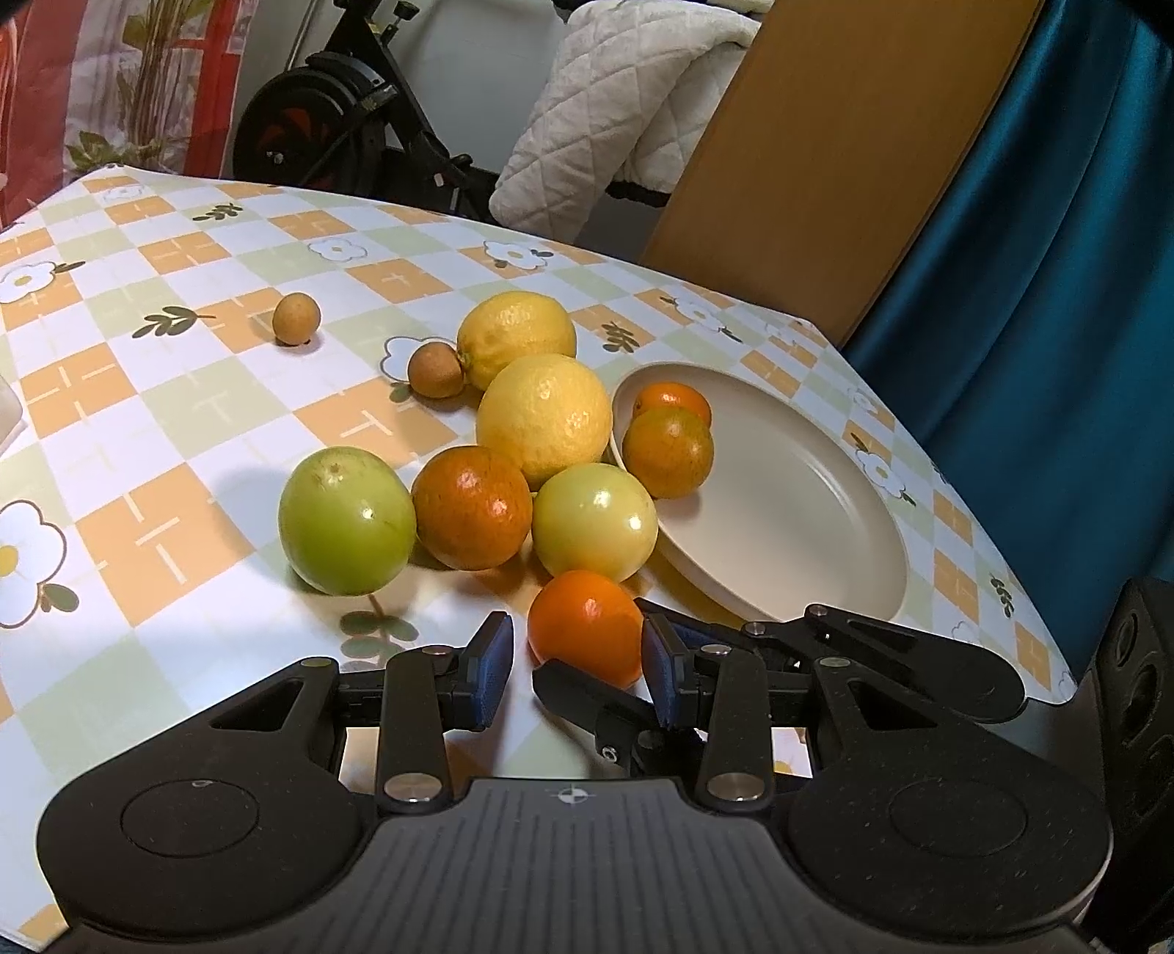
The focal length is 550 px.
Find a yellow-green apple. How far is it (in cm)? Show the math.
Pixel: (595, 522)
Opposite edges: (532, 516), (658, 527)
Apparent span = sqrt((658 - 532)**2 + (527 - 516)**2) = 126 px
Actual span ~ 4.7 cm
Depth = focal length * actual span / apparent span = 550 * 4.7 / 126 = 20.5 cm
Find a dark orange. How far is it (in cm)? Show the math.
Pixel: (472, 508)
Opposite edges: (463, 446), (483, 570)
Apparent span = sqrt((483 - 463)**2 + (570 - 446)**2) = 126 px
Actual span ~ 4.3 cm
Depth = focal length * actual span / apparent span = 550 * 4.3 / 126 = 18.8 cm
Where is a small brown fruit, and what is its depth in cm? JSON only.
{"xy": [296, 318], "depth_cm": 23.7}
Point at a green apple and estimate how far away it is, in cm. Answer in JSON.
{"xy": [345, 522], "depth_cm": 15.0}
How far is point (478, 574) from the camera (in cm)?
20.2
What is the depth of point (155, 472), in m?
0.17
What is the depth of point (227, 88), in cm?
65.1
